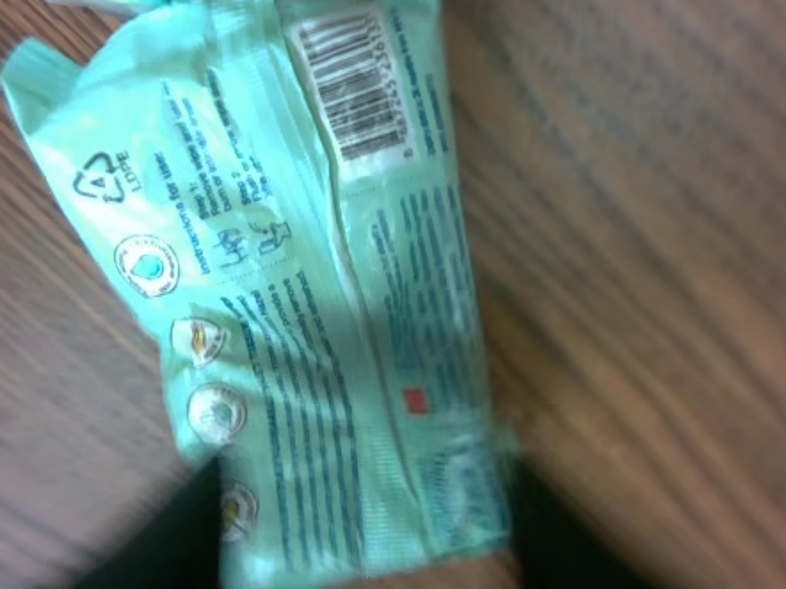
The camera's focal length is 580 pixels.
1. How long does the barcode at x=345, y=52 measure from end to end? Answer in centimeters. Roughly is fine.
2 centimeters
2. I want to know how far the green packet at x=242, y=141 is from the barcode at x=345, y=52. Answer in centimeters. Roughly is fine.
2 centimeters
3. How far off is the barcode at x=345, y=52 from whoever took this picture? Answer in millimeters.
84 millimeters
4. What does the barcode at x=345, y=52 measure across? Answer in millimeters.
12 millimeters
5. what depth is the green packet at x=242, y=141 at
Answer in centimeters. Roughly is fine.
8 centimeters
